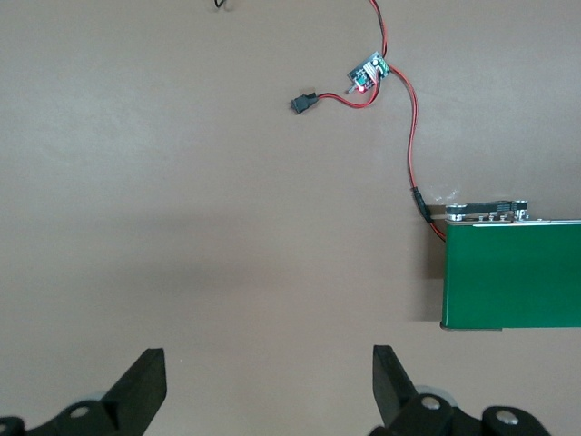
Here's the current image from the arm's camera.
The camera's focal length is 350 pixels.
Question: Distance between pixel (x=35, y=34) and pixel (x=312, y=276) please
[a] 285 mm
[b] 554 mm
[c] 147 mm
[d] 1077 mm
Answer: [b]

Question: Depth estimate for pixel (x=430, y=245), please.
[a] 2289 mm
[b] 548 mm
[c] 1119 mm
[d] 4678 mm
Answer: [b]

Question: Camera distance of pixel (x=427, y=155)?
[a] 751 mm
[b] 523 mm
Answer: [b]

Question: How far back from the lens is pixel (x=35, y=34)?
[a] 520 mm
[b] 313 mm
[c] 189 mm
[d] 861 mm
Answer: [a]

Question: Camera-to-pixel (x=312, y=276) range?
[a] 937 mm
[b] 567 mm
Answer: [b]

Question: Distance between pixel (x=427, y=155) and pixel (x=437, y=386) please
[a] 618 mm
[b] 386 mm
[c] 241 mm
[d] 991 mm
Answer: [b]

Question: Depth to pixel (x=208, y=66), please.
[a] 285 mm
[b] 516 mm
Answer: [b]

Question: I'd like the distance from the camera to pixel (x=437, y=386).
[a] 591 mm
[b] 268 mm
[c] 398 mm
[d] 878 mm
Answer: [a]

